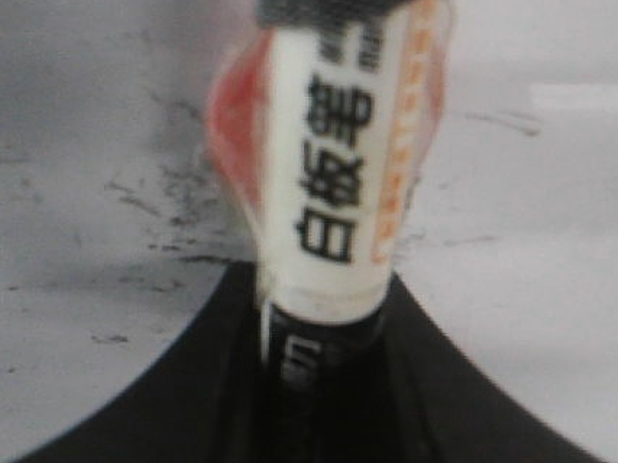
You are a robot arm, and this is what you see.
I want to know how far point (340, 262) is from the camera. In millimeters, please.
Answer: About 86 mm
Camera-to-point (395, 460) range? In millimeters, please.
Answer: About 82 mm
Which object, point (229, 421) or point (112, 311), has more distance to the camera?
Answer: Point (112, 311)
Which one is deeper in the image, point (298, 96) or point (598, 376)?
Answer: Point (598, 376)
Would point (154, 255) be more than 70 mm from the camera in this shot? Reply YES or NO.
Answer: YES
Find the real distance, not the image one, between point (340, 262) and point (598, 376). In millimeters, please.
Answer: About 96 mm
